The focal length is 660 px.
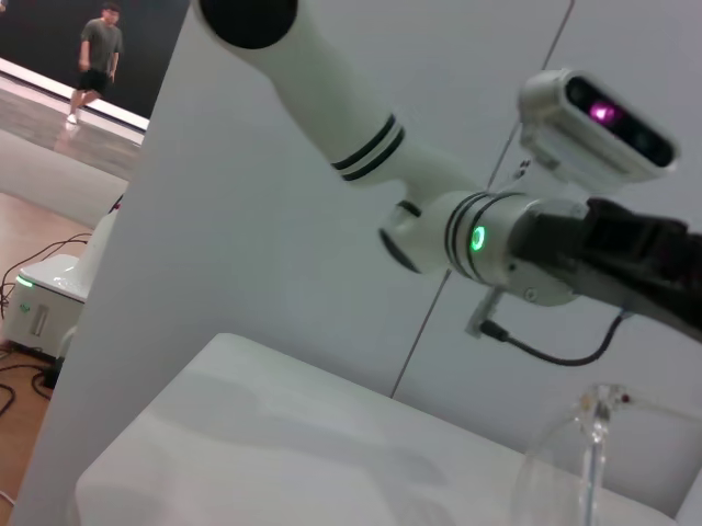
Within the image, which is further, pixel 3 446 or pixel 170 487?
pixel 3 446

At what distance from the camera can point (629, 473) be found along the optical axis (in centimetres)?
79.0

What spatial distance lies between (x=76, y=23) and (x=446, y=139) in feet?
13.00

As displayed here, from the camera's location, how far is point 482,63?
0.70 meters

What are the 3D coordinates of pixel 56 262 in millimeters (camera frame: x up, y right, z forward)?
(8, -842, 1870)

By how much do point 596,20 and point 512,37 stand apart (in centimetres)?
8.6

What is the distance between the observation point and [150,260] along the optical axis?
0.76m

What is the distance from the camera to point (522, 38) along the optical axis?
69.5 centimetres

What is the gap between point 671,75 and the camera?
27.59 inches

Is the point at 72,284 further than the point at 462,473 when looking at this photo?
Yes

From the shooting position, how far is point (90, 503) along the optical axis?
38.5 cm

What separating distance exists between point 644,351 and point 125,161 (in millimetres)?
3575

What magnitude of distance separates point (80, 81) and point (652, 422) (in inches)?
161.46

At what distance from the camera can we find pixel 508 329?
0.76 metres

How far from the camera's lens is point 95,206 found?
3.06 metres

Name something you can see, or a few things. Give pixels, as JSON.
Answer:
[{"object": "clear lens", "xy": [569, 471]}]

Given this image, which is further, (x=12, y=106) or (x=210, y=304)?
(x=12, y=106)

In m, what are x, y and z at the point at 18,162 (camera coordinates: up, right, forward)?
(0.472, -1.563, 3.081)
